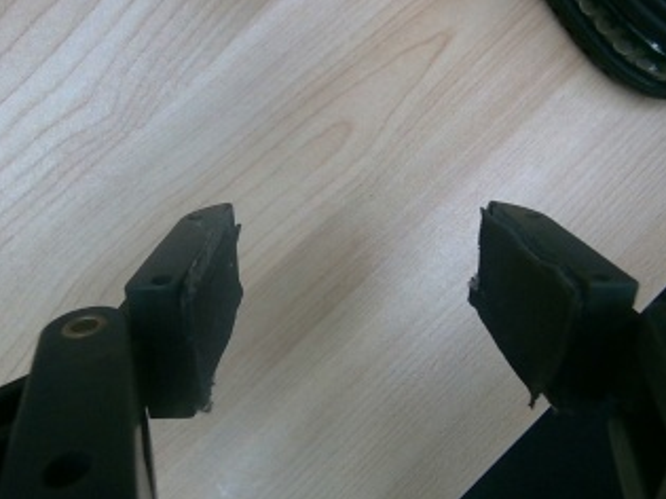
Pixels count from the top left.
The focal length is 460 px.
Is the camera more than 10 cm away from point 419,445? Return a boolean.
True
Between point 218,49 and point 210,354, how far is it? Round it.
Roughly 12 cm
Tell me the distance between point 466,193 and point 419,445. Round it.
Roughly 9 cm
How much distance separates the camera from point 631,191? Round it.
Roughly 17 cm
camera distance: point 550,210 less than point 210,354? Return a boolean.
False
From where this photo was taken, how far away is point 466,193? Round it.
Roughly 17 cm
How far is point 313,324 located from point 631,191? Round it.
Roughly 13 cm
